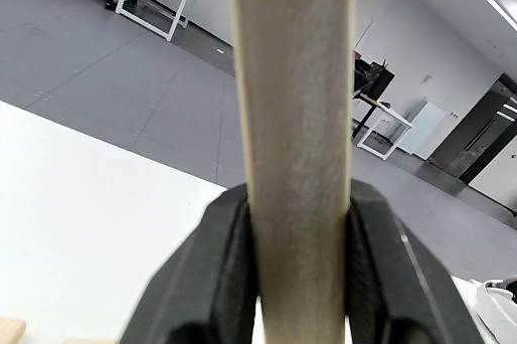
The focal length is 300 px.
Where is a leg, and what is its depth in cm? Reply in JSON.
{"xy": [296, 170], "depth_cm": 6.7}
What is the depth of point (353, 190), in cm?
7.8
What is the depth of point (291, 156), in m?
0.067
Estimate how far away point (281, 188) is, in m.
0.068
